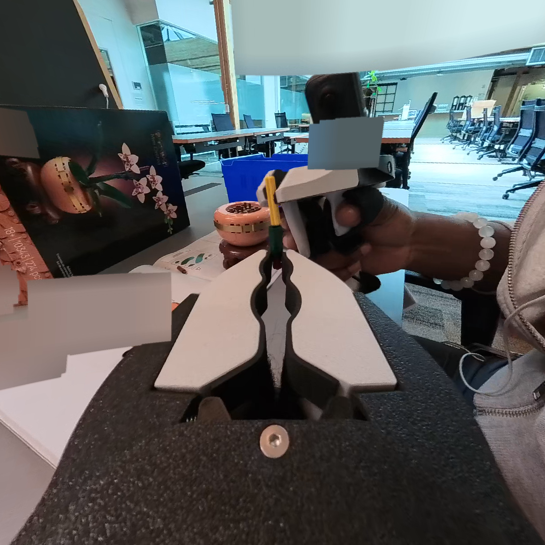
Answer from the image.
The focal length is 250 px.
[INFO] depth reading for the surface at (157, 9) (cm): 404.3
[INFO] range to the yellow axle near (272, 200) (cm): 12.1
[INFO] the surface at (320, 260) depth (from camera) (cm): 19.7
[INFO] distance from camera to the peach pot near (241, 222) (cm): 29.9
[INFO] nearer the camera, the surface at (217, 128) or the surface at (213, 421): surface at (213, 421)
